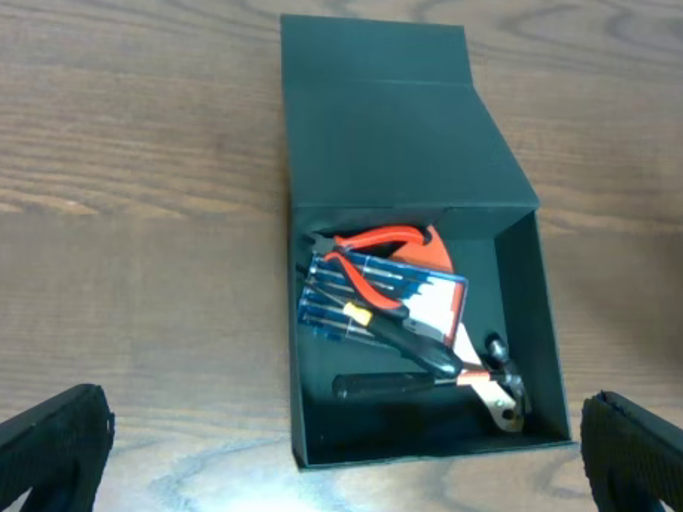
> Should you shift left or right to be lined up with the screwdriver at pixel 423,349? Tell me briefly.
Right, that's it.
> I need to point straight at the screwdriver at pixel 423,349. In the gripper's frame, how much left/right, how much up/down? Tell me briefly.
Move 53 mm right and 146 mm down.
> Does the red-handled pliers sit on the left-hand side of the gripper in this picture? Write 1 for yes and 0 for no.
1
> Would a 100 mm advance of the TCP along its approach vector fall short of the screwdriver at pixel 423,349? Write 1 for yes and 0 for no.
1
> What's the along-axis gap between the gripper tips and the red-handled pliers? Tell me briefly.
287 mm more.
